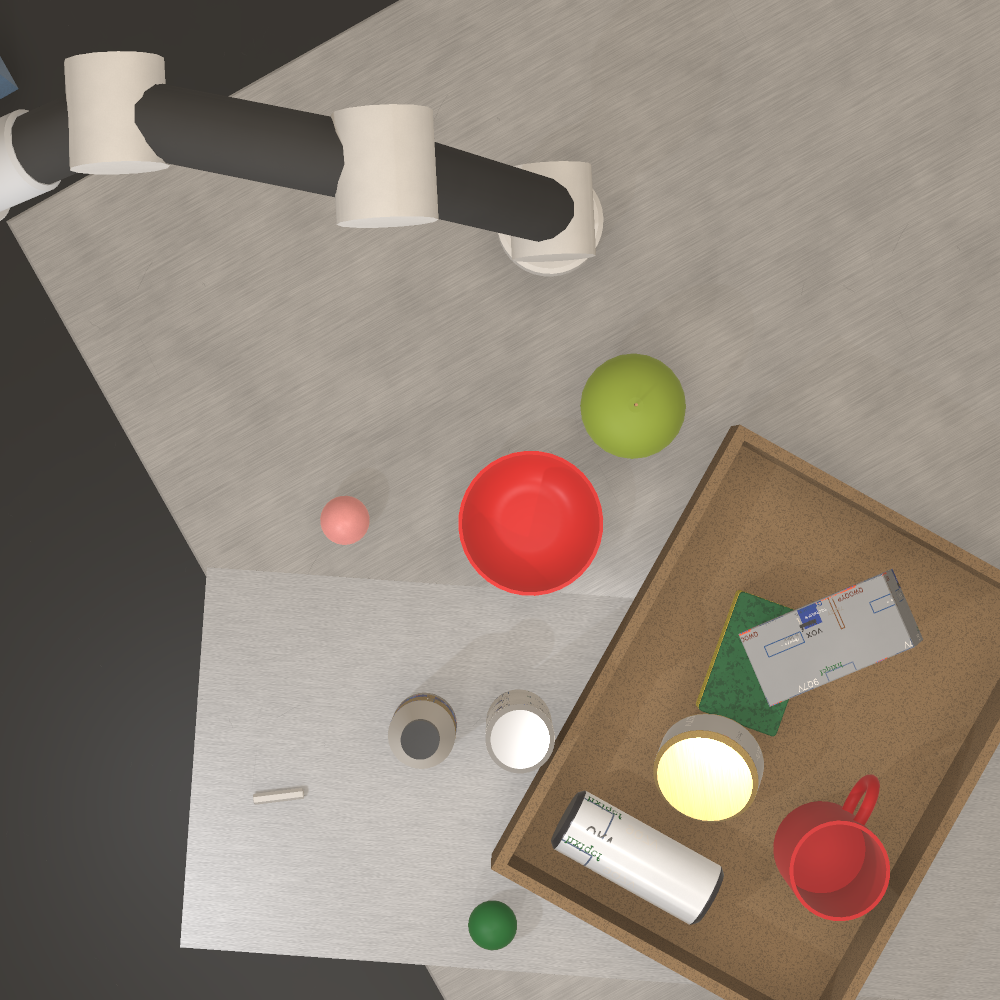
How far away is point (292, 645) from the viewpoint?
6.542ft

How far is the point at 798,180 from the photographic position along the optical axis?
1.990 metres

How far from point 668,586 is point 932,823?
28.2 centimetres

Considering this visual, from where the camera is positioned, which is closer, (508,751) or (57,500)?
(508,751)

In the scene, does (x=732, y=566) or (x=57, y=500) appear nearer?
(x=732, y=566)

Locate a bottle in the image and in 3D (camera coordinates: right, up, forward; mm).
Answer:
(422, 730), at (-60, -177, 1880)

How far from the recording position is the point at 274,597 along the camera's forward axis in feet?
6.541

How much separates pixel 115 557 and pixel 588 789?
2.946 feet

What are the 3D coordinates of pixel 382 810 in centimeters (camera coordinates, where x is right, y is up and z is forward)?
(-9.6, -25.3, 199.6)

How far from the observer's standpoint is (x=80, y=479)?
8.916 feet

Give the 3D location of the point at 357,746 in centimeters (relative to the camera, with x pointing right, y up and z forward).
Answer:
(-11.6, -20.1, 199.5)

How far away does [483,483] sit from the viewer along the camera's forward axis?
1972mm

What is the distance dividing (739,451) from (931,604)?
20.0 centimetres

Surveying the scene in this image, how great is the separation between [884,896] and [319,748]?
0.472m

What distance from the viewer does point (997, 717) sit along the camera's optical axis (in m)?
1.928

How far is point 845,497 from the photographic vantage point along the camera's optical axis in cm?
192.3

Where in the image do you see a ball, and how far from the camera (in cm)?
(344, 520), 195.3 cm

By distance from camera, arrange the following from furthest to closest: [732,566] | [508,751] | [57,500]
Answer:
1. [57,500]
2. [732,566]
3. [508,751]

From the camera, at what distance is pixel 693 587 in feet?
6.530
